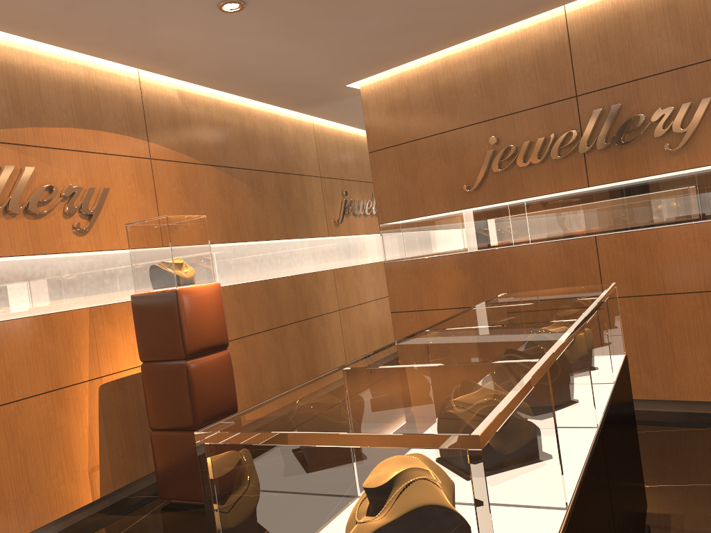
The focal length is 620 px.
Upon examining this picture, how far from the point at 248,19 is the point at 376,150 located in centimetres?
225

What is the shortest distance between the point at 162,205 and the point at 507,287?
3.10m

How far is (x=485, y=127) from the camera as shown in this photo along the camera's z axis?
18.1 ft

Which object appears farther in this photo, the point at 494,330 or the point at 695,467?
the point at 695,467

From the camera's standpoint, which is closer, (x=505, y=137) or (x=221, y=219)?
(x=505, y=137)

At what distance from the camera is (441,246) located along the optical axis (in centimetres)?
593

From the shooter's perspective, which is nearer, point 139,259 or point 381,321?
point 139,259

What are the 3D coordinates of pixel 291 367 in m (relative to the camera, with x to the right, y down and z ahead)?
(-0.68, 1.08, 6.60)

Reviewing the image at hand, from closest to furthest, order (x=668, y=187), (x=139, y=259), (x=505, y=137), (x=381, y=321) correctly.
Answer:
(x=139, y=259) → (x=668, y=187) → (x=505, y=137) → (x=381, y=321)

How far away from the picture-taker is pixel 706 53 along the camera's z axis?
14.5 feet

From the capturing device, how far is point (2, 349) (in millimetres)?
3858

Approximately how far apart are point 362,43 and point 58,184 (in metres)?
2.64

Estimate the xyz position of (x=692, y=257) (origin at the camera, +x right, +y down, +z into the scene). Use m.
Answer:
(2.52, -0.07, 4.61)

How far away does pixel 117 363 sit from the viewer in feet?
15.1

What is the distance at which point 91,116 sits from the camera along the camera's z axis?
4669 mm

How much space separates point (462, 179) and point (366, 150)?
11.0 feet

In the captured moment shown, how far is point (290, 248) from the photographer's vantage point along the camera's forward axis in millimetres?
6854

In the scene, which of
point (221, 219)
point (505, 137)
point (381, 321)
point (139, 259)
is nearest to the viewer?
point (139, 259)

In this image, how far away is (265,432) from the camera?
3.86 ft

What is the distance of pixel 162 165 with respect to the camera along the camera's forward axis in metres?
5.27

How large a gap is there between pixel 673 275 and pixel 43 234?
4.59m

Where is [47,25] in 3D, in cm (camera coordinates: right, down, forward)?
(-200, -157, 400)

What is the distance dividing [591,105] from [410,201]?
1.89 m
